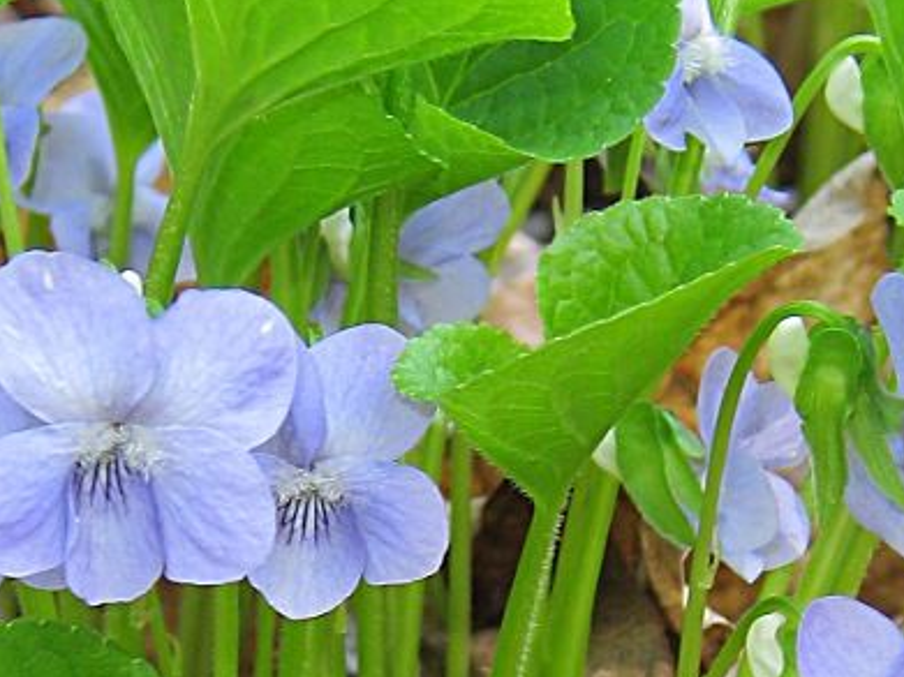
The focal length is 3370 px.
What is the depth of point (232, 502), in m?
0.212
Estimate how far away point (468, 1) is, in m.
0.205
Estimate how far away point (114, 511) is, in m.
0.215
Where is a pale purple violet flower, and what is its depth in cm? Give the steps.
Location: (128, 430)
Edge pixels: (112, 269), (132, 594)
Apparent size = sqrt((132 - 112)**2 + (594 - 269)**2) = 326 px
Actual size ~ 2.1 cm
Depth = focal length * actual size / apparent size = 3370 * 2.1 / 326 = 21.7 cm
